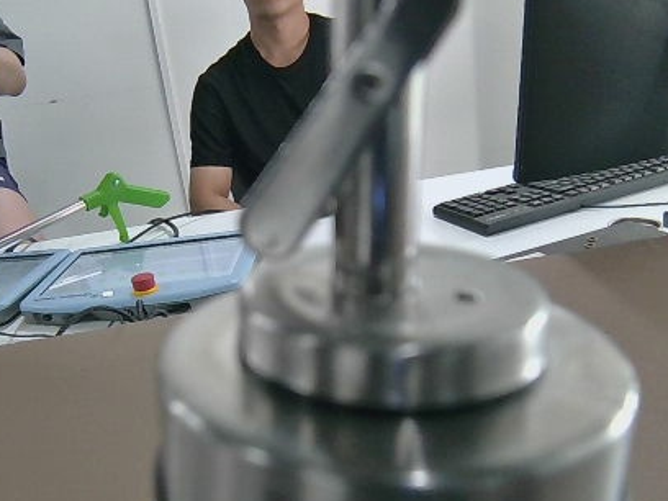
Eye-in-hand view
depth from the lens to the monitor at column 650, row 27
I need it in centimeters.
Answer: It's roughly 76.5 centimeters from the lens.
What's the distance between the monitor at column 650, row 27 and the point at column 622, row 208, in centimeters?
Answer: Straight line: 37.6 centimeters.
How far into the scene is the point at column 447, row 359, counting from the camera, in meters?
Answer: It's 0.153 meters away.
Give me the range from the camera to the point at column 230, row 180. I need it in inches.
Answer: The camera is 65.3 inches from the point at column 230, row 180.
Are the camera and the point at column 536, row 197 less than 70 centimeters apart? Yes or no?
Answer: No
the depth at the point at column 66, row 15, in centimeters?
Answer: Its depth is about 232.8 centimeters.
